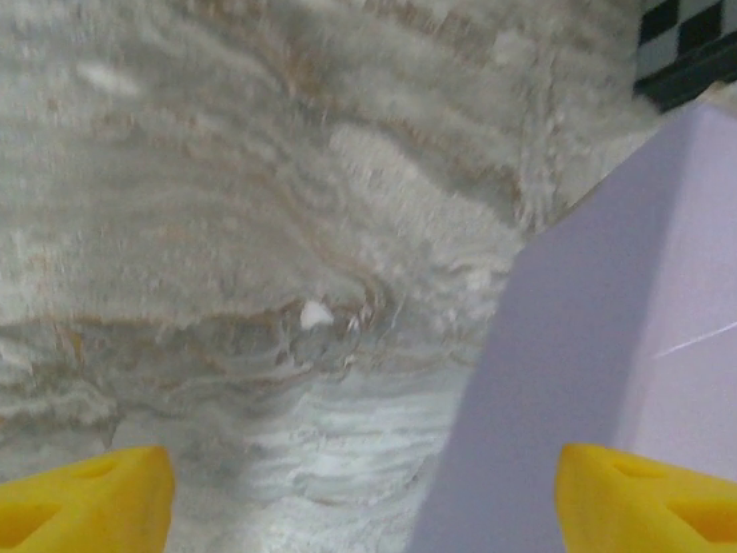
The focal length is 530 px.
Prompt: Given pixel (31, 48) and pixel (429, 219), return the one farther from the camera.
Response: pixel (429, 219)

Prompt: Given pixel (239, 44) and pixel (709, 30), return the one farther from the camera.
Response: pixel (709, 30)

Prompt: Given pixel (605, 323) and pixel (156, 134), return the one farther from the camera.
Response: pixel (156, 134)

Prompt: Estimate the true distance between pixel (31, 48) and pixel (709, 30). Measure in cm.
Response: approximately 52.0 centimeters

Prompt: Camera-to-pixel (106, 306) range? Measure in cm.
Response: approximately 27.5 centimeters

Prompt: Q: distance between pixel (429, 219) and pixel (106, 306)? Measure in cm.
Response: approximately 21.9 centimeters

